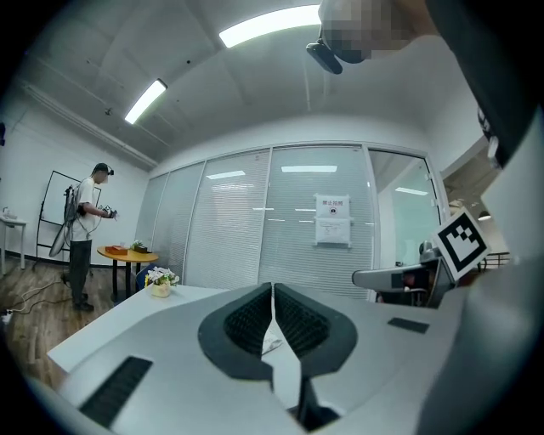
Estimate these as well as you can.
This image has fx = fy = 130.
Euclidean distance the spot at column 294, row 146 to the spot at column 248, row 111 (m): 1.43
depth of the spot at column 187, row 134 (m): 2.60
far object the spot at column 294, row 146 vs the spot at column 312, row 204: spot at column 294, row 146
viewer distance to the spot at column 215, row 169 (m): 1.87
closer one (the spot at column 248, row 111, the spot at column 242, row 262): spot at column 242, row 262
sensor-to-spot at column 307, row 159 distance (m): 1.41
